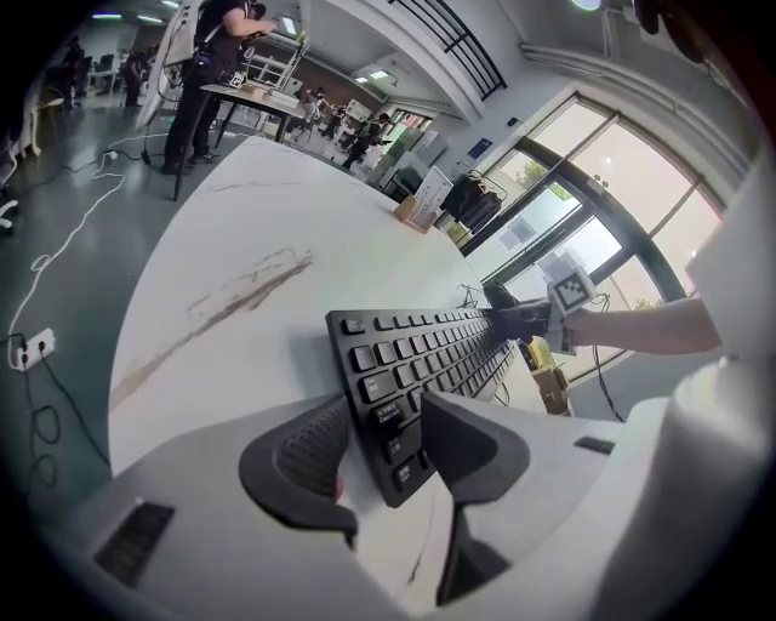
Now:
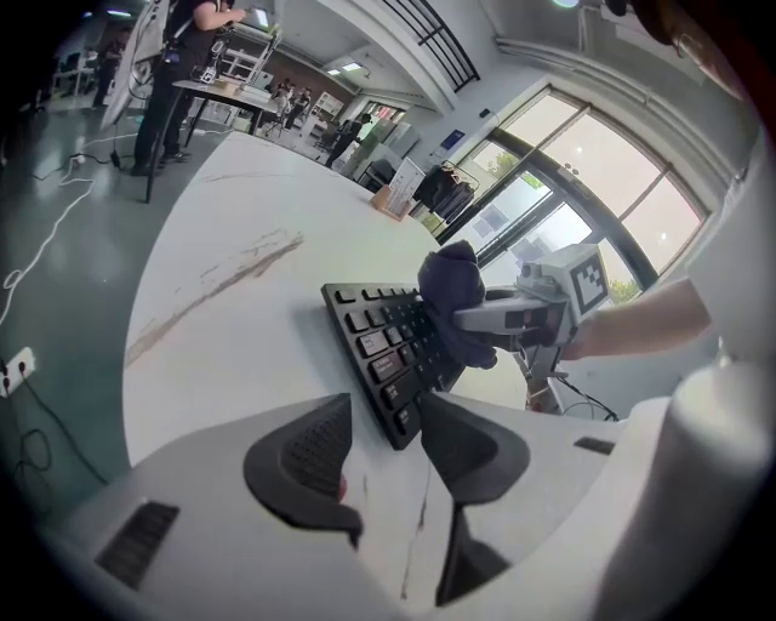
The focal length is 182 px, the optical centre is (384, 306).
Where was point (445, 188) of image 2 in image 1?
[472, 198]
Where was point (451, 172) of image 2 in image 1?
[478, 182]
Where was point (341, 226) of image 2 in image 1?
[359, 241]
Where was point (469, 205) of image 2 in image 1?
[496, 216]
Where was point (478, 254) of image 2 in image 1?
[504, 266]
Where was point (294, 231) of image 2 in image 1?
[302, 249]
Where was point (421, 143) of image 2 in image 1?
[448, 151]
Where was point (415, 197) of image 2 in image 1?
[441, 207]
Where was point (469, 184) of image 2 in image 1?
[497, 194]
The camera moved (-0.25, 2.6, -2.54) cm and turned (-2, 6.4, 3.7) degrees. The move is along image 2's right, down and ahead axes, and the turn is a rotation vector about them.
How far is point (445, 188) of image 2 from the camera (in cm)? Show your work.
In image 1: (472, 198)
Lens distortion: too large to triangulate
Estimated depth ≈ 259.0 cm
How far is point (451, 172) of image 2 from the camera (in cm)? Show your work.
In image 1: (478, 182)
Lens distortion: too large to triangulate
Estimated depth ≈ 252.7 cm
